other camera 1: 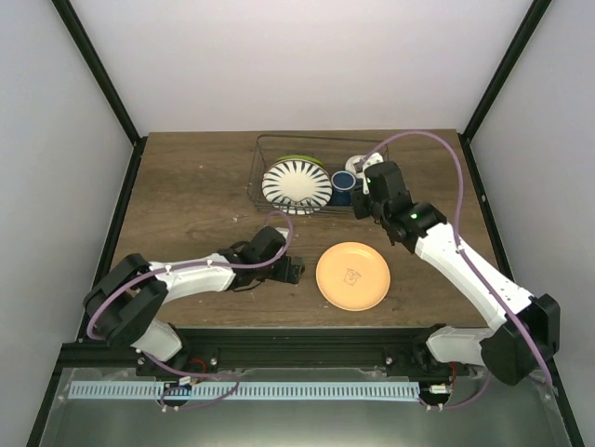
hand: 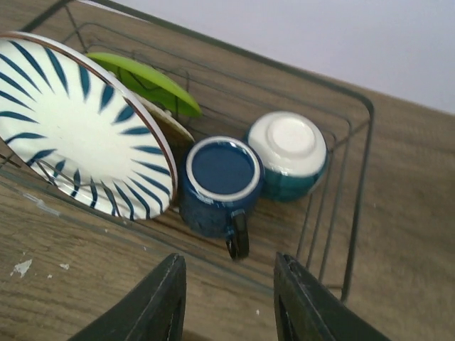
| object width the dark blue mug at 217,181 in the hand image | 7.0 cm |
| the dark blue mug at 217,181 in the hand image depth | 25.8 cm |
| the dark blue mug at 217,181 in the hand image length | 11.0 cm |
